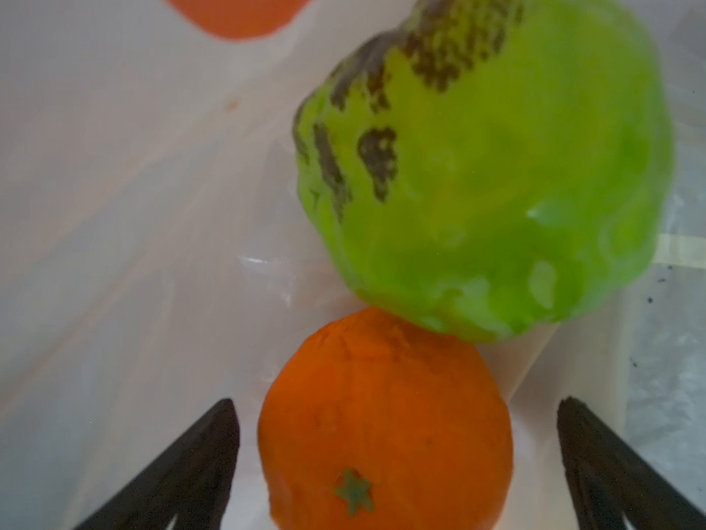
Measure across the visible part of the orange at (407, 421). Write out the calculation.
Real size ≈ 6.3 cm
Endpoints: (259, 421), (509, 421)
Size in pixels = 509 − 259 = 250 px
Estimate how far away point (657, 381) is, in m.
0.107
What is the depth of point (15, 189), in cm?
23.2
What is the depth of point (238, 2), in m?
0.157
